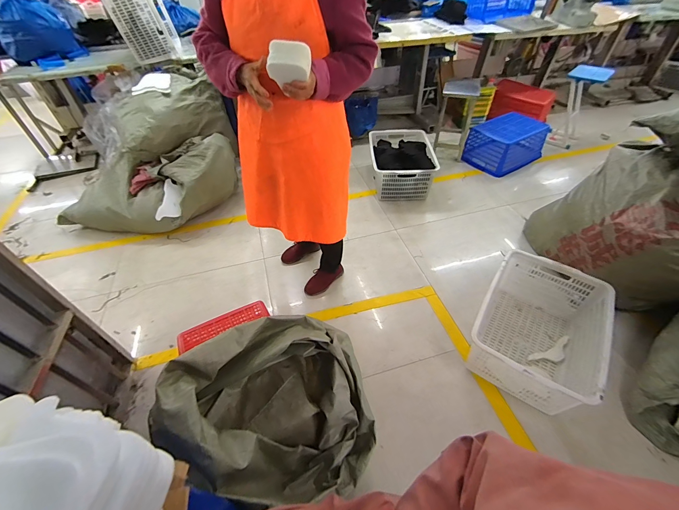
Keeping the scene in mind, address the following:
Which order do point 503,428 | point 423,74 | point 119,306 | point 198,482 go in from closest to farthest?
point 198,482 → point 503,428 → point 119,306 → point 423,74

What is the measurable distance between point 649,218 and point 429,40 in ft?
6.43

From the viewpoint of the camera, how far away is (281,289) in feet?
5.04

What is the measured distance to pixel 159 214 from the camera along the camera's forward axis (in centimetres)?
169.3

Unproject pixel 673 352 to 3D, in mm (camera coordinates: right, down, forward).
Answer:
(1163, 340, 1066)

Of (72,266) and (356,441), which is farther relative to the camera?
(72,266)

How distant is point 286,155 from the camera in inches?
39.53

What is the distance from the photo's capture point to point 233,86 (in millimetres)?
890

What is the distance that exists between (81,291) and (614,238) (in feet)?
7.76

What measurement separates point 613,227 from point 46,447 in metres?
1.64

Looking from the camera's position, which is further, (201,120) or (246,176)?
(201,120)

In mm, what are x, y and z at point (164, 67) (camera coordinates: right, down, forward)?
(-1036, -1110, 1816)

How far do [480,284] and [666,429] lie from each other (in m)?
0.76

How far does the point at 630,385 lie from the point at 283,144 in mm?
1489

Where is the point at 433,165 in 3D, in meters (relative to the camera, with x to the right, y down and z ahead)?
(0.565, -0.536, 1.838)

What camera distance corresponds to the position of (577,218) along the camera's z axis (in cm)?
135.2

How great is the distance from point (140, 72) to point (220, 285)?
136.1cm

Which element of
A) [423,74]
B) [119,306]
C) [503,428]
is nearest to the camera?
[503,428]

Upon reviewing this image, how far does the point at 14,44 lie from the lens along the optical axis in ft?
5.78

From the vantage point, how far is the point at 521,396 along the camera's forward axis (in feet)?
3.67

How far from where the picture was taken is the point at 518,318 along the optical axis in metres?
1.36

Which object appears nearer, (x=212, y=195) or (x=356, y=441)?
(x=356, y=441)

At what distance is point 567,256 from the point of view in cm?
138.4
